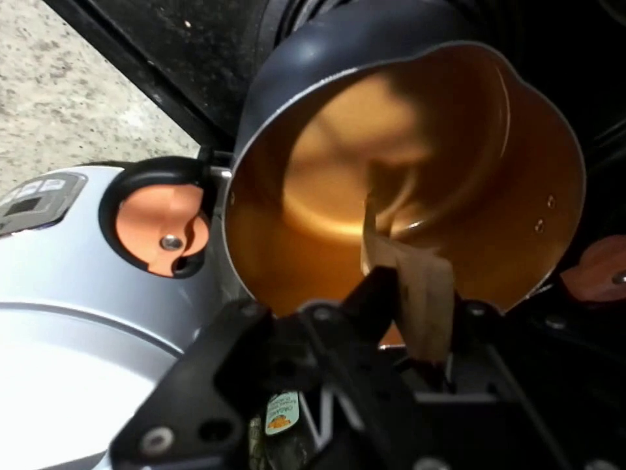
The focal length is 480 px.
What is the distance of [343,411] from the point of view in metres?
0.100

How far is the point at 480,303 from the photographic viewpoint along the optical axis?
0.132 meters

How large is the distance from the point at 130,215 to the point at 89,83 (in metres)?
0.228

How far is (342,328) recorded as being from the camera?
0.117 m

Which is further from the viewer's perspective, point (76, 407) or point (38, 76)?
point (38, 76)

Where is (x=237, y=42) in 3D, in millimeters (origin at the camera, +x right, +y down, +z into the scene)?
(-58, -148, 368)

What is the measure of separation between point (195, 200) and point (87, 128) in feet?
0.840

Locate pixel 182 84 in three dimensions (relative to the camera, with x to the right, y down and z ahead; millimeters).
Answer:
(-105, -121, 385)

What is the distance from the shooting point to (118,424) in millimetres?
321

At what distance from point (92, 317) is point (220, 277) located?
13.9 cm

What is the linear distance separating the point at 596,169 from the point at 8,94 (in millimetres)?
533

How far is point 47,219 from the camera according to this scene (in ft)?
1.184

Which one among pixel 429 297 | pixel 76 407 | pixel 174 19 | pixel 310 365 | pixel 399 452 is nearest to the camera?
pixel 399 452

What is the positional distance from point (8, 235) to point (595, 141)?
490 millimetres

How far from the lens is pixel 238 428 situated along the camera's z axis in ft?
0.285

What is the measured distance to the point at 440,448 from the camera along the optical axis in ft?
0.238

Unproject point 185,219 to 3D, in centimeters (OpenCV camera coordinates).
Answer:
(-6.9, -0.9, 26.1)

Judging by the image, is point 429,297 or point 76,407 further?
point 76,407

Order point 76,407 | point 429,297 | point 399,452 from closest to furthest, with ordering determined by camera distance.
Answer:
point 399,452
point 429,297
point 76,407

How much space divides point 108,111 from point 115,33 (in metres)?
0.098

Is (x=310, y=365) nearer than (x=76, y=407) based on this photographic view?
Yes

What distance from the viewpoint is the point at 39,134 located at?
44.9 cm

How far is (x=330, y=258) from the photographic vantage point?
0.382m
